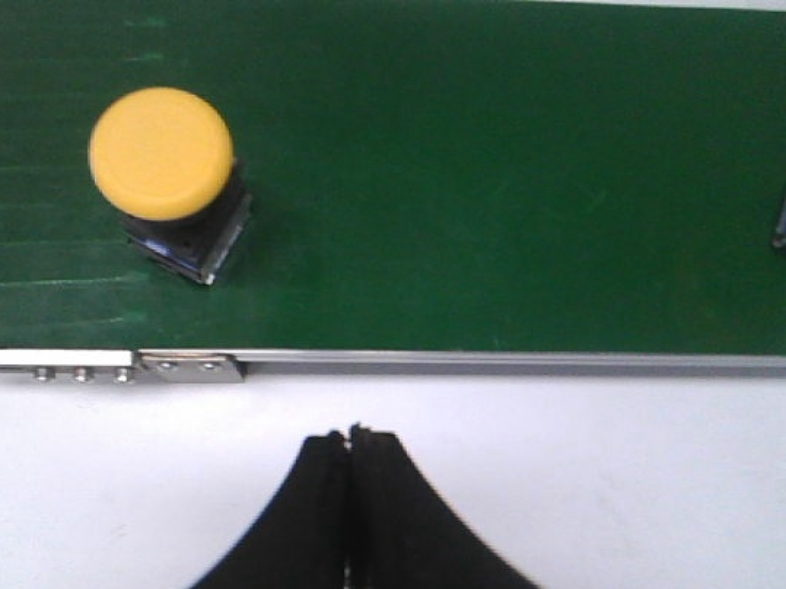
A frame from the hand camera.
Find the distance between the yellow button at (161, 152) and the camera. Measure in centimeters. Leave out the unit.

21.4

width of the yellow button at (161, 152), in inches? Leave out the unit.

1.6

